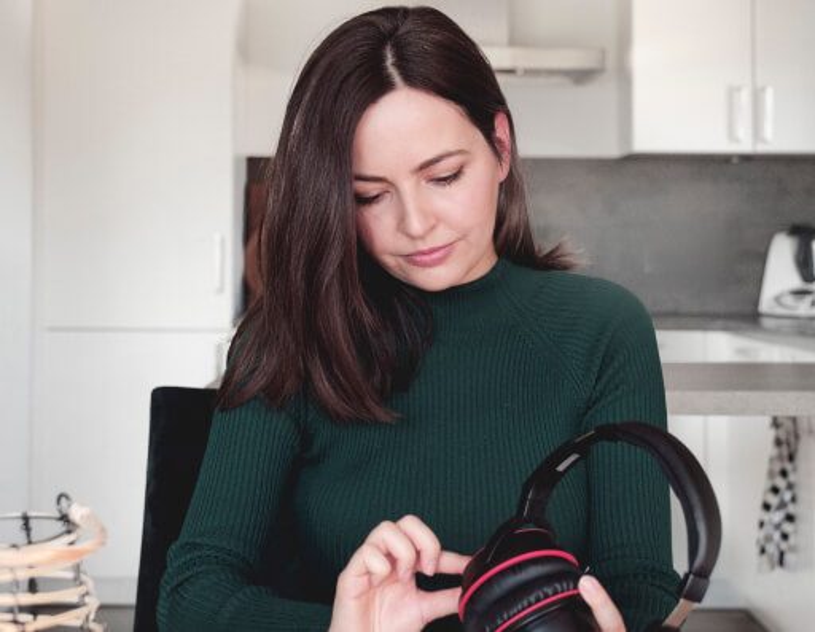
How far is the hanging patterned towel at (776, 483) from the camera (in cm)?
281.2
